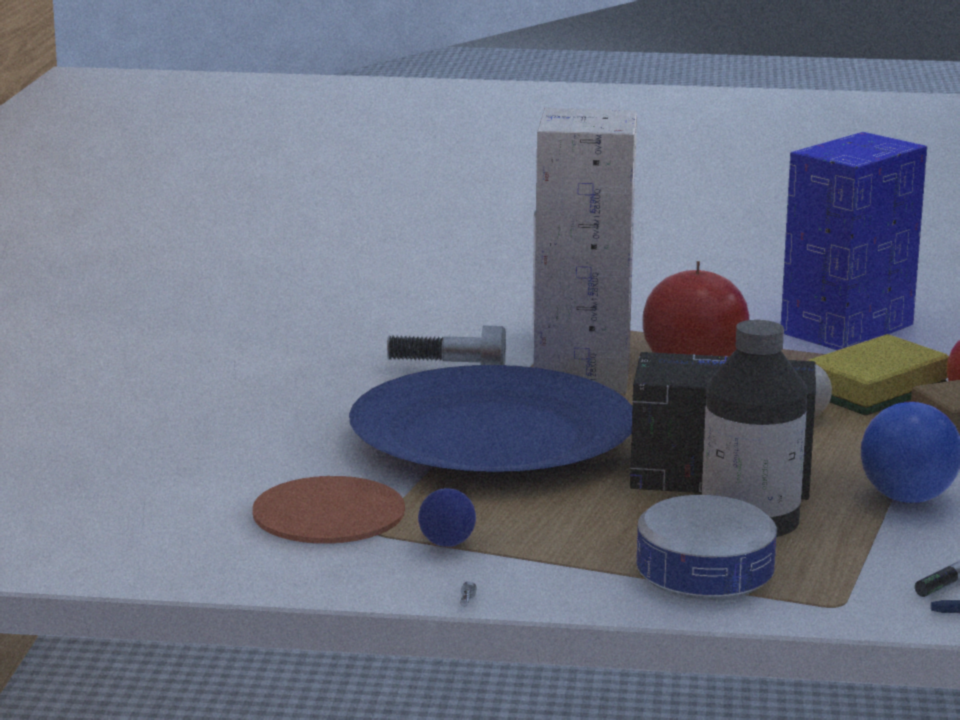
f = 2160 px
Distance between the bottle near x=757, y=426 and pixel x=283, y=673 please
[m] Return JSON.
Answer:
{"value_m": 1.38}
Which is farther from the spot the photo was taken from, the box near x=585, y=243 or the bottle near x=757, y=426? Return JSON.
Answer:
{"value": "box"}
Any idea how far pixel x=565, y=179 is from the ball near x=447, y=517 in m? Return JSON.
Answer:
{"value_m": 0.33}
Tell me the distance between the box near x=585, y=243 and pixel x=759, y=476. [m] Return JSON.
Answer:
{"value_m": 0.29}
